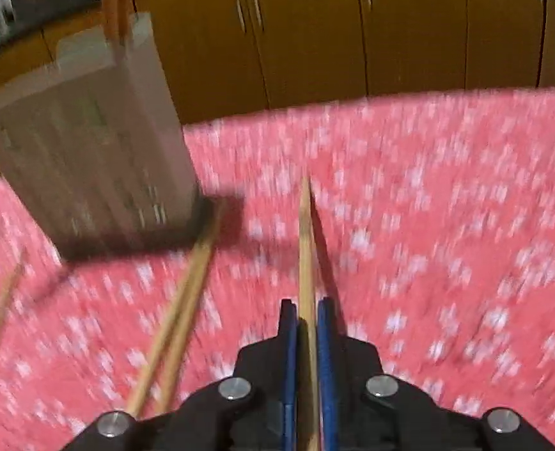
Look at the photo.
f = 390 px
The range from the camera to the surface at (218, 166) is 0.337 meters.
The depth of the surface at (384, 209) is 0.263 meters.
Along the camera's viewing axis, the surface at (485, 9) is 1.171 meters out.
The surface at (411, 93) lies at roughly 1.422 meters from the camera.
The direct distance between the surface at (218, 166) and the surface at (309, 101) works out to 1.186 meters.
The surface at (309, 101) sits 1.433 meters from the camera.
Depth-wise, the surface at (543, 96) exceeds the surface at (180, 339) by 0.134 meters.
Taking depth into account, the surface at (180, 339) and the surface at (411, 93) are 1.464 meters apart.
